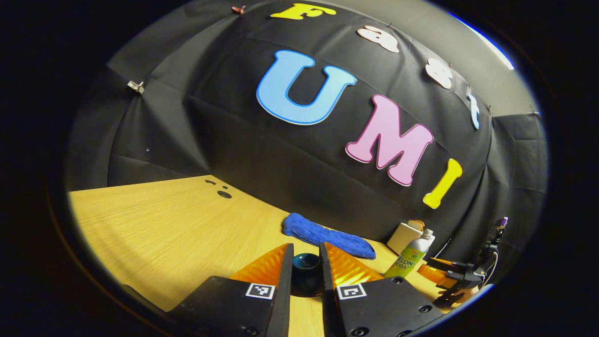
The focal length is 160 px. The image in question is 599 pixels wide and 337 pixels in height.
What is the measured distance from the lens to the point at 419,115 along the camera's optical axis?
53.6 cm

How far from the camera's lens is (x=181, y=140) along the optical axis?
51.9 centimetres

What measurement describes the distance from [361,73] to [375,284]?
29.05 inches

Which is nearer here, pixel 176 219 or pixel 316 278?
pixel 316 278

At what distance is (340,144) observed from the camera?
55.3cm

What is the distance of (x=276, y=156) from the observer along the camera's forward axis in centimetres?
57.3

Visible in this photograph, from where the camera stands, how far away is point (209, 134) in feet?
1.821

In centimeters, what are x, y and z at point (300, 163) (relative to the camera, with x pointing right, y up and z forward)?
(0.2, 2.1, 57.3)

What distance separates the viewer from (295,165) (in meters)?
0.575

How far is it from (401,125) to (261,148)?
559 millimetres

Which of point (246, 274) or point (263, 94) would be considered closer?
point (246, 274)

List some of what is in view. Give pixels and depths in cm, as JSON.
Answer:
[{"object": "dark teacup lid", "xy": [307, 276], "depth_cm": 9.7}]

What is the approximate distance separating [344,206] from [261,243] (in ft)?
1.257

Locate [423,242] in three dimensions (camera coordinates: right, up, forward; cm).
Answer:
(28.2, -18.9, 24.9)

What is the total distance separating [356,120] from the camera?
1.779 ft

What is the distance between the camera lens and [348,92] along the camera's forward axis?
1.752 feet

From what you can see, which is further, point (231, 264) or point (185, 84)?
point (185, 84)

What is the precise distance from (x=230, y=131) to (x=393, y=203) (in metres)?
0.730
